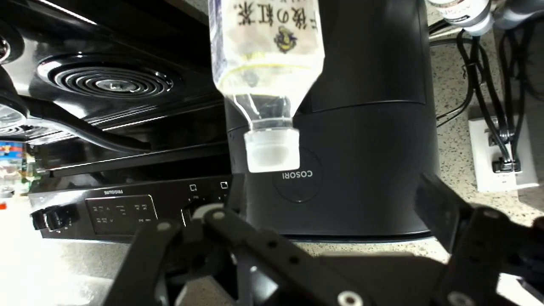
distance camera to the spot at (509,100) - 0.428 m
the spot at (498,53) distance from lens - 0.442 m
range the spot at (447,42) to the spot at (502,26) - 0.089 m
lens-to-spot at (24,185) distance - 1.020 m
more distant: the spot at (96,187) or the spot at (447,42) - The spot at (96,187)
sensor-to-spot at (75,131) distance - 0.443 m
distance camera to the spot at (502,26) - 0.420 m
